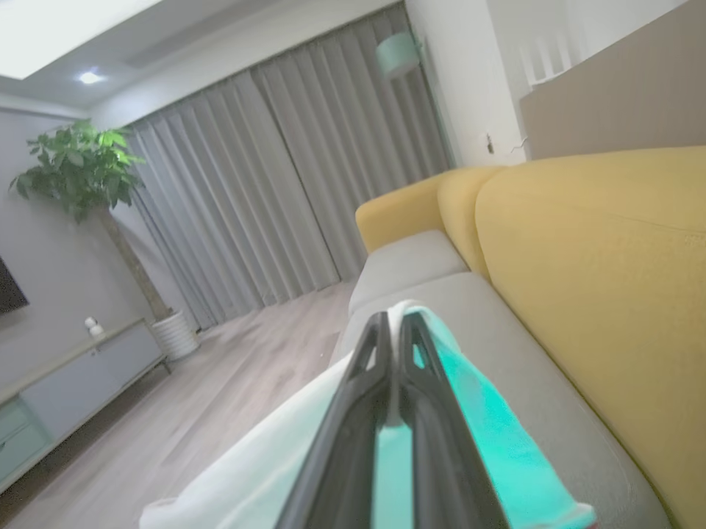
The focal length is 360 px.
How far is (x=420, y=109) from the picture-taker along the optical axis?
3312 mm

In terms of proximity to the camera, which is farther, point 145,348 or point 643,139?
point 145,348

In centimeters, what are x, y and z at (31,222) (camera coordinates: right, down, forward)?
(-224.2, -29.1, 273.1)

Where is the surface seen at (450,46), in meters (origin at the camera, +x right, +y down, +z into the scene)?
(0.563, -1.255, 2.129)

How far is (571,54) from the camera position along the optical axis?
4.336ft

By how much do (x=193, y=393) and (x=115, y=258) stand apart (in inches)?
65.12

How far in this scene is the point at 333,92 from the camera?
336.1cm

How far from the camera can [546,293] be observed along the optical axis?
0.714 meters

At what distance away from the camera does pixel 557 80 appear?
104.1 centimetres

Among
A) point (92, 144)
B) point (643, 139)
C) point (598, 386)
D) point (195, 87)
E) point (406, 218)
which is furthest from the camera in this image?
point (195, 87)

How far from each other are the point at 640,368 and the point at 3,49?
367.6 cm

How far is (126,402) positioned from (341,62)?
3211 mm

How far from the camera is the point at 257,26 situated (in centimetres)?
324.8

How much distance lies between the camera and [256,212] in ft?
12.138

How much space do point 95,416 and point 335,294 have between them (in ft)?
6.460

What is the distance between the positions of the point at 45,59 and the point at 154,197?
4.251 ft

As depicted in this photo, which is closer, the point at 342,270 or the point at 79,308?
the point at 79,308

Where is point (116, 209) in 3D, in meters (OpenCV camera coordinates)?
(-2.090, -0.484, 3.462)

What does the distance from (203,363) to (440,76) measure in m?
2.798

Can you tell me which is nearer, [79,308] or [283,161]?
[79,308]

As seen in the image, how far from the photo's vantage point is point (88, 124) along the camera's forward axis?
309.4 centimetres

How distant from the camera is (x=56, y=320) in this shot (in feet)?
8.677

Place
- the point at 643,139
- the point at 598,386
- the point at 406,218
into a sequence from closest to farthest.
the point at 598,386
the point at 643,139
the point at 406,218
